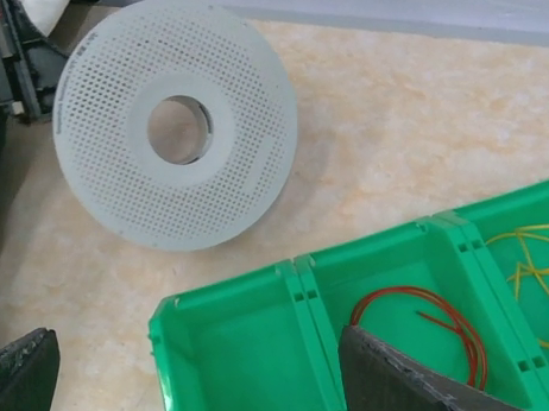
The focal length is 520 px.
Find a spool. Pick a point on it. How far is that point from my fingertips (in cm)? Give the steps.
Where the fingertips would meet: pixel (198, 336), depth ≈ 14.9 cm
Spool: pixel (171, 54), depth ≈ 39.5 cm
Ahead = object depth − fingertip depth = 39.5 − 14.9 = 24.6 cm
Right of the fingertips ≈ -2.7 cm
Down from the fingertips ≈ -18.3 cm
Straight-line distance = √(ahead² + right² + down²) = √(24.6² + (-2.7)² + (-18.3)²) = 30.8 cm
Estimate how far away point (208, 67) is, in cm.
40.5
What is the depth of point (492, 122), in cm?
49.1
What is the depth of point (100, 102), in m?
0.39
